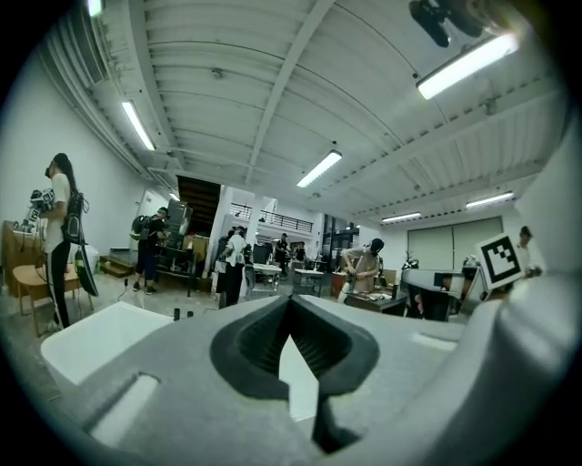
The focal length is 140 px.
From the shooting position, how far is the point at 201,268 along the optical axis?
286.3 cm

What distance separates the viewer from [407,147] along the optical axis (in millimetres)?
1438

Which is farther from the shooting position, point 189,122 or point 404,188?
point 404,188

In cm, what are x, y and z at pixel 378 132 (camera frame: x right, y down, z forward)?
(121.1, -131.7, 143.9)

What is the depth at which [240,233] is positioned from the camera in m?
2.553

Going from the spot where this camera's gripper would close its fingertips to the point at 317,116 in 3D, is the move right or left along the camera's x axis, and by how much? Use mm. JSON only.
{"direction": "right", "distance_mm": 354}

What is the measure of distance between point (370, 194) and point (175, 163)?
4775 mm

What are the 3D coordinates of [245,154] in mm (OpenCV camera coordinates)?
(-834, -1416, 2335)

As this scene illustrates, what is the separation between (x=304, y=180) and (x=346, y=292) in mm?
2032

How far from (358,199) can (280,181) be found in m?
2.146

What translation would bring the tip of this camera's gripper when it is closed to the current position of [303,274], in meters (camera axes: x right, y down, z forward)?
(0.348, 1.109, 3.323)

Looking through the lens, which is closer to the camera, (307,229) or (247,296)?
(247,296)

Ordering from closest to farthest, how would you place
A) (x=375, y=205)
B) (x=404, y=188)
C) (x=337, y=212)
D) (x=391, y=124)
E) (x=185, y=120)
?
(x=391, y=124), (x=185, y=120), (x=404, y=188), (x=375, y=205), (x=337, y=212)

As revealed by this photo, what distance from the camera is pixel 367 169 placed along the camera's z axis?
214.6cm

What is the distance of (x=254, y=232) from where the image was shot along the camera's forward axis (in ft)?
10.476

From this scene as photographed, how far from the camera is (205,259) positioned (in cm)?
288.9

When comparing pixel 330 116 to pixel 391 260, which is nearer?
pixel 330 116

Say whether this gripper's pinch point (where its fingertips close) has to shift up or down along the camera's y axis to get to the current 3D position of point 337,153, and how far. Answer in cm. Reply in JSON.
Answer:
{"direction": "up", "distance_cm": 109.7}

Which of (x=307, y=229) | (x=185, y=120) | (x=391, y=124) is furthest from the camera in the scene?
(x=307, y=229)

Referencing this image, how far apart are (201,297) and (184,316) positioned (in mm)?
832

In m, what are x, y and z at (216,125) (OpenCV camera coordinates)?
(-1.103, -1.589, 1.651)

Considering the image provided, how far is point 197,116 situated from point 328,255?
5.085 metres

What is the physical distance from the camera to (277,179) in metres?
3.156

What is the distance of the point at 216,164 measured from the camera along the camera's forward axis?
2.707 meters

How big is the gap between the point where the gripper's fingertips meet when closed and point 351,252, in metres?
2.057

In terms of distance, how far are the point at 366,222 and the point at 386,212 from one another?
41.49 inches

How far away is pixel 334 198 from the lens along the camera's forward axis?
3684 mm
